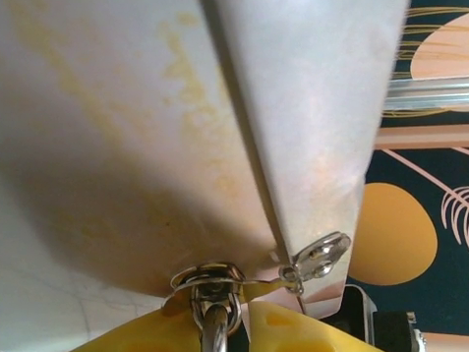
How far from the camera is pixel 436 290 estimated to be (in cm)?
63.0

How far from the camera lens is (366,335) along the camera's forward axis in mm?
180

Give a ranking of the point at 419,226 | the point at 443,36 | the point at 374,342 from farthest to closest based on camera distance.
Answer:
the point at 419,226
the point at 443,36
the point at 374,342

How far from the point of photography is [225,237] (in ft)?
0.220

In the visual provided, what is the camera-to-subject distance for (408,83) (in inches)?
28.04

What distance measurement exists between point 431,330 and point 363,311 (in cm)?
52.5

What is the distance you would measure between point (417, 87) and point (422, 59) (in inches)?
2.90

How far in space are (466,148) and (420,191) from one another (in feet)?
0.365

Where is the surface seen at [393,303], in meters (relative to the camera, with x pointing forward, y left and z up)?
(0.638, -0.258, -0.208)

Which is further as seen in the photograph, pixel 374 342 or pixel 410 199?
pixel 410 199

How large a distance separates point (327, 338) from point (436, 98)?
2.454 ft

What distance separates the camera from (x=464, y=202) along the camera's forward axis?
66.1 centimetres

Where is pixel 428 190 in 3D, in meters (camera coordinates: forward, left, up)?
(0.679, -0.336, -0.025)

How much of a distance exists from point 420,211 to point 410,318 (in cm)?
53.5

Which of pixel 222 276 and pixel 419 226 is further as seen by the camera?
pixel 419 226

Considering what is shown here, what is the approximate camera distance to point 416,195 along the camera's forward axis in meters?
0.682

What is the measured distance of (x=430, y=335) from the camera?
0.613 metres

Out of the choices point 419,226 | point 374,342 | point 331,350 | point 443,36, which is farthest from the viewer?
point 419,226

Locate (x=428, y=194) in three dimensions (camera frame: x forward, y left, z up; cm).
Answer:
(67.8, -33.3, -3.1)

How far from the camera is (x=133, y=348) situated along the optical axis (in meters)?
0.070

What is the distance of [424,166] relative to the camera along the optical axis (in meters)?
0.693

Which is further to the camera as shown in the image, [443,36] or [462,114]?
[462,114]

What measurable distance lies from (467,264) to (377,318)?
0.544 meters
